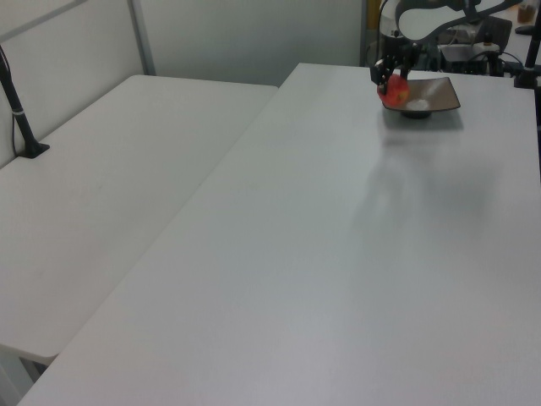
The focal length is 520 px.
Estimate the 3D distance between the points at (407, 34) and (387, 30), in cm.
13.9
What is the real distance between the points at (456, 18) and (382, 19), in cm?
22.5
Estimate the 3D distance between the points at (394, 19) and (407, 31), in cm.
12.0
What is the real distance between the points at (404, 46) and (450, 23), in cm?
21.6
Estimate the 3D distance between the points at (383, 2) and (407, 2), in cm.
14.1
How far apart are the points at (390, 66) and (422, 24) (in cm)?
25.1
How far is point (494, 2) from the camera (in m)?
0.932
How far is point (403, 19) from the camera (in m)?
1.035
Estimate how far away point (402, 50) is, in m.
1.217
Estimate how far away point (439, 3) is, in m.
0.985
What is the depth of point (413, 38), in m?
1.053
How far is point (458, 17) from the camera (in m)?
0.982
